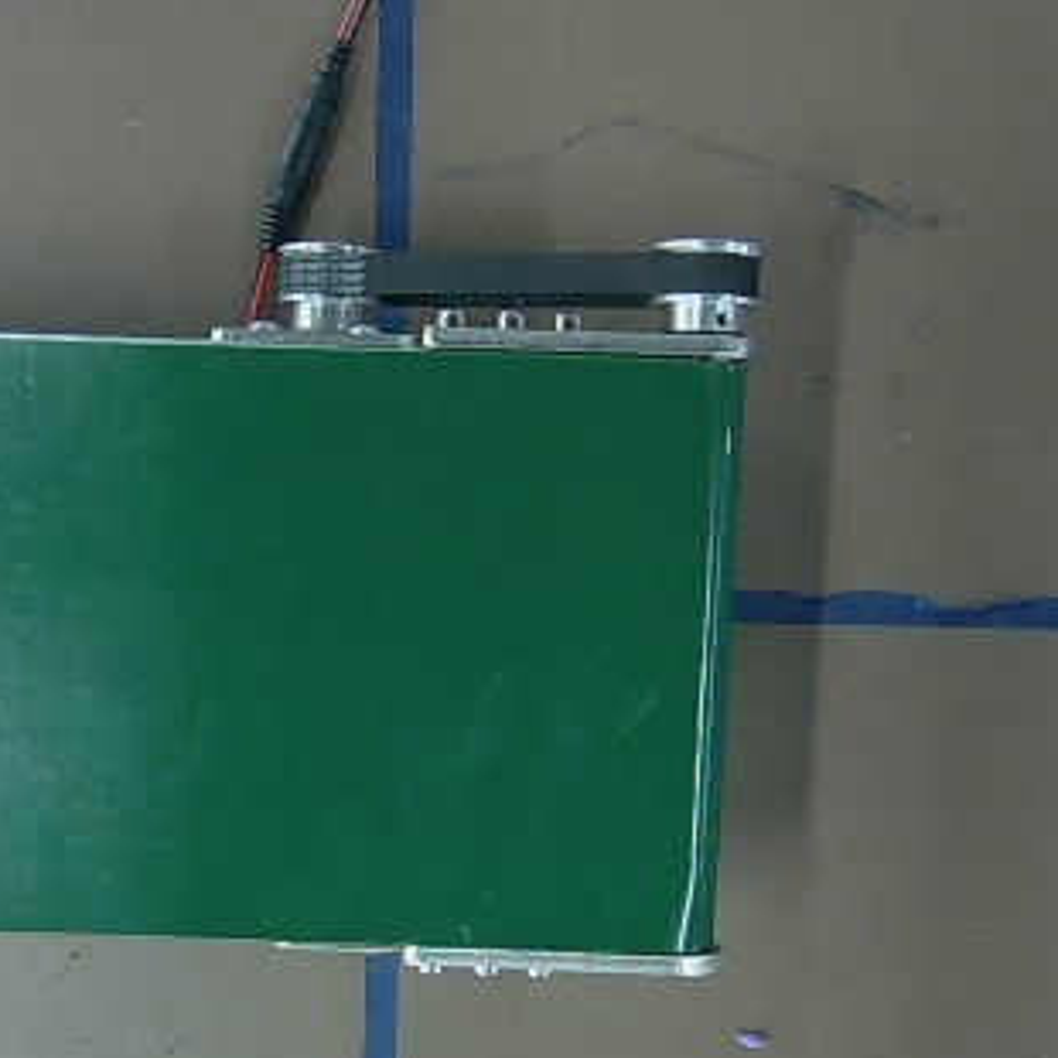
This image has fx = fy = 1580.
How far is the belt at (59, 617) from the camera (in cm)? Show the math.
Real size ≈ 14.7 cm
Endpoints: (56, 930), (63, 336)
Size in pixels = √((63 - 56)² + (930 - 336)²) = 594 px
Distance = focal length × real size / size in pixels = 1580 × 14.7 / 594 = 39.1 cm
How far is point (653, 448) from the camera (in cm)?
38.5
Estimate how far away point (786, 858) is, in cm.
47.2
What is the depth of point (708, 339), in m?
0.38
